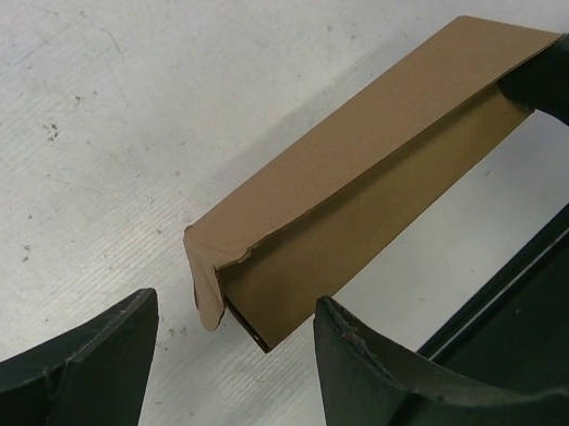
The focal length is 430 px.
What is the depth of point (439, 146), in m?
0.206
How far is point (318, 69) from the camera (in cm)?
29.3
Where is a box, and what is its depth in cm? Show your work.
Location: (339, 229)
Endpoints: (326, 118), (415, 217)
Span in the image = sqrt((415 - 326)^2 + (217 - 118)^2) = 133 px
Real span: about 6.5 cm
Depth = focal length * real span / span in the image = 430 * 6.5 / 133 = 21.0 cm
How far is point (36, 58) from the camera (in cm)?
27.3
